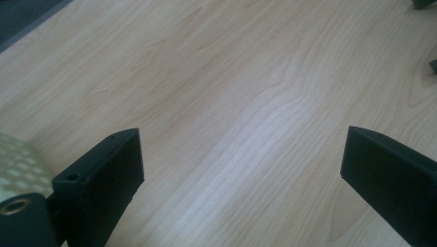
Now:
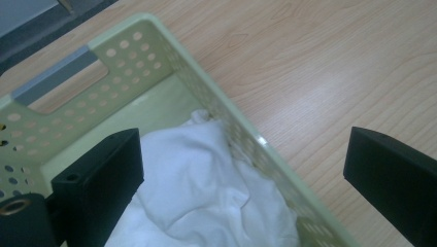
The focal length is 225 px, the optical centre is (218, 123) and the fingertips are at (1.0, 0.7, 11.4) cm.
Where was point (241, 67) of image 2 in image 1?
[100, 127]
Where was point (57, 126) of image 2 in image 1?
out of view
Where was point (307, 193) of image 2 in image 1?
out of view
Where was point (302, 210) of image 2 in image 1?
out of view
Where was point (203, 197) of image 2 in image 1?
out of view
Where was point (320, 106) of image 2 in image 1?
[174, 159]
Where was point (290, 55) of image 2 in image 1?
[147, 106]
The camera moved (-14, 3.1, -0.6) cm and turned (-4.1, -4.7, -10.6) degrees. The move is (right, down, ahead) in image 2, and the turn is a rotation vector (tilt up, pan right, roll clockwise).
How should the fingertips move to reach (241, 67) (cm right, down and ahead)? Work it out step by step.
Same point in image 1: (100, 127)
Lens distortion: small
With the camera's turn undone = (100, 127) rotated by (4.1, 4.7, 10.6) degrees = (125, 92)
Shift in x = 125 - 241 = -116 px
Pixels from centre = 125 - 218 = -93 px
Depth = (focal length × move right - pixels from centre × move ahead) / shift = (225 × (-14) - (-93) × (-0.6)) / (-116) = (-3150 - 55.8) / (-116) = -3205.8 / (-116) = 27.6 cm
Right of the camera = (x - centre x) × depth / focal length = (241 - 218) × 27.6 / 225 = 2.8 cm
Down from the camera = (y - centre y) × depth / focal length = (67 - 123) × 27.6 / 225 = -6.9 cm
Offset = (right, down, depth) - fingertips = (2.8, -6.9, 27.6) - (1.0, 0.7, 11.4) = (1.8, -7.6, 16.2) cm
Would closing now pinch that exact spot? no
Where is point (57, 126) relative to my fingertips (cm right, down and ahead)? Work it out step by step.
Same point in image 1: out of view, so can't triangulate
Depth ≈ 23.6 cm
Right of the camera ≈ -17.2 cm
Down from the camera ≈ 0.3 cm
Offset = (right, down, depth) - fingertips = (-17.2, 0.3, 23.6) - (1.0, 0.7, 11.4) = (-18.2, -0.4, 12.2) cm
Would closing now pinch that exact spot? no
